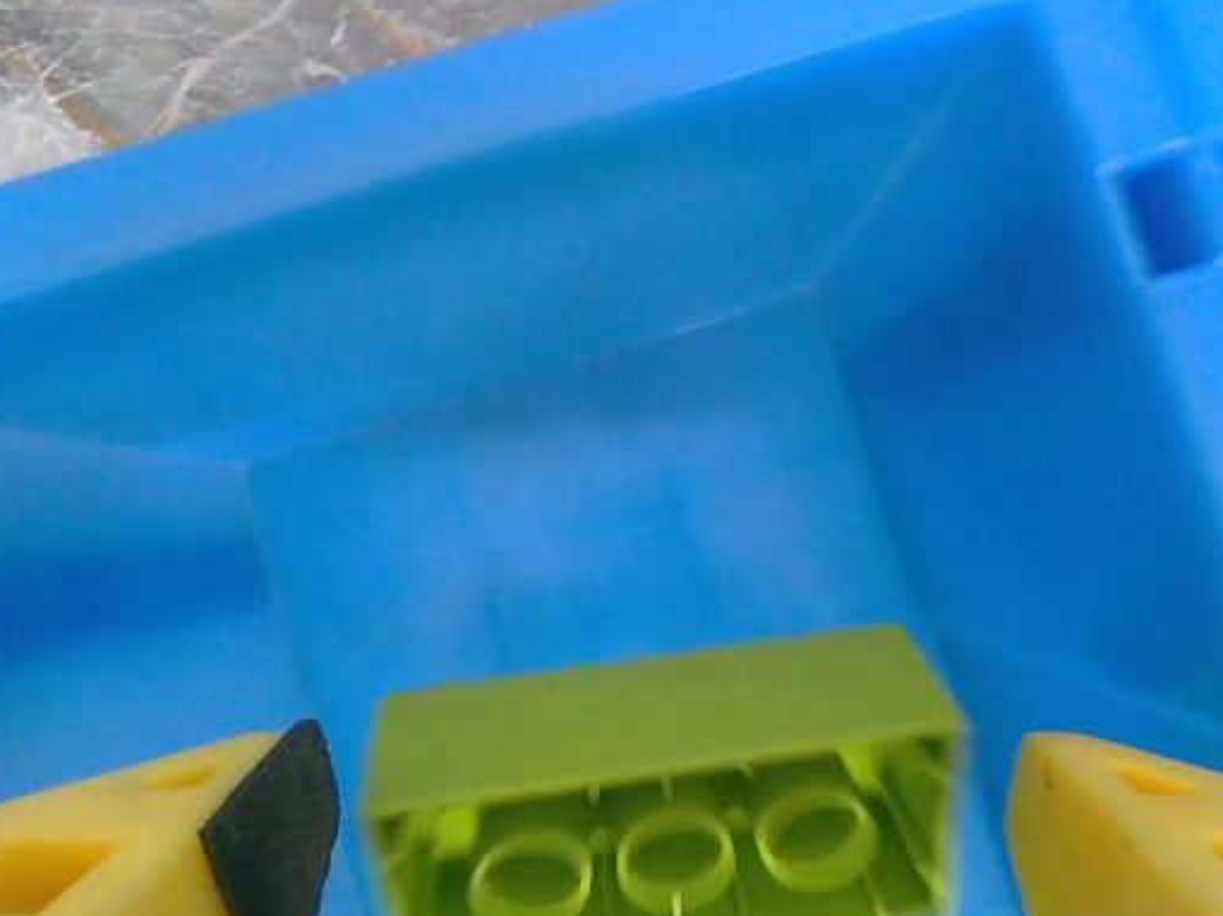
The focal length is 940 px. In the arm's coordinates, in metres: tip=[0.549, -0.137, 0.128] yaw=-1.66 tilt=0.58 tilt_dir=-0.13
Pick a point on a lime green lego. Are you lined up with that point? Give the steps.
Lime green lego: at (663, 806)
Spot straight below the gripper: (662, 787)
Offset right in the picture ≈ -0.001 m
Offset up in the picture ≈ -0.002 m
Picture right, in the arm's axes = (cos(yaw), sin(yaw)) = (cos(-1.66), sin(-1.66)) = (-0.089, -0.996)
Picture up, in the arm's axes = (-sin(yaw), cos(yaw)) = (0.996, -0.089)
Move = offset right × picture right + offset up × picture up = -0.001 × (-0.089, -0.996) + (-0.002) × (0.996, -0.089) = (-0.002, 0.001) m
Target = tip + move = (0.549, -0.137) + (-0.002, 0.001) = (0.547, -0.136) m
Distance to move = √((-0.002)² + 0.001²) = 0.002 m
Lined up (within 0.02 m)? 0.002 < 0.02, so yes
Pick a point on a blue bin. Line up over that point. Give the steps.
Blue bin: at (588, 169)
Spot straight below the gripper: (662, 787)
Offset right in the picture ≈ -0.008 m
Offset up in the picture ≈ 0.064 m
Picture right, in the arm's axes = (cos(yaw), sin(yaw)) = (cos(-1.66), sin(-1.66)) = (-0.089, -0.996)
Picture up, in the arm's axes = (-sin(yaw), cos(yaw)) = (0.996, -0.089)
Move = offset right × picture right + offset up × picture up = -0.008 × (-0.089, -0.996) + 0.064 × (0.996, -0.089) = (0.064, 0.002) m
Target = tip + move = (0.549, -0.137) + (0.064, 0.002) = (0.613, -0.135) m
Distance to move = √(0.064² + 0.002²) = 0.064 m
Already lined up (within 0.02 m)? 0.064 ≥ 0.02, so no
